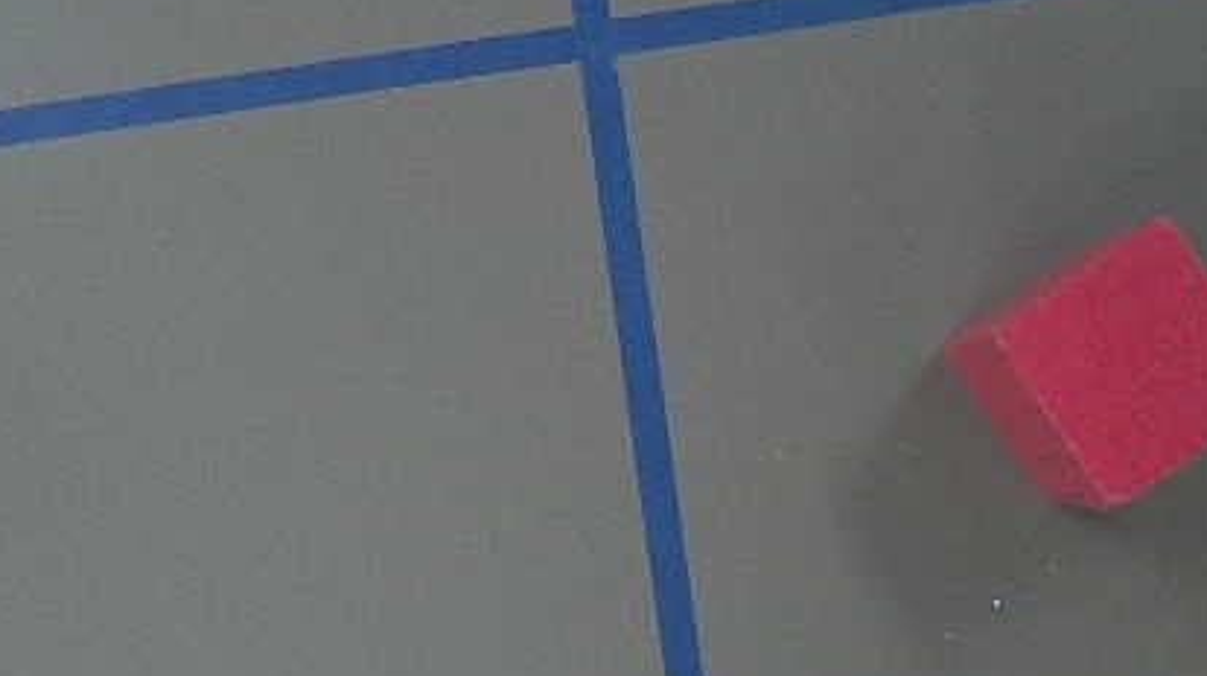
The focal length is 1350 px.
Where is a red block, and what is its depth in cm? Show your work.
Position in the image: (1118, 368)
Edges: (1050, 274), (1182, 463)
Span in the image = √((1182 - 1050)² + (463 - 274)²) = 231 px
Physical span ≈ 5.2 cm
Distance from the camera = focal length · physical span / span in the image = 1350 · 5.2 / 231 = 30.4 cm
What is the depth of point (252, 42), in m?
0.367
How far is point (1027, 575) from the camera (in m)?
0.358
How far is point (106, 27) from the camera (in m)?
0.369
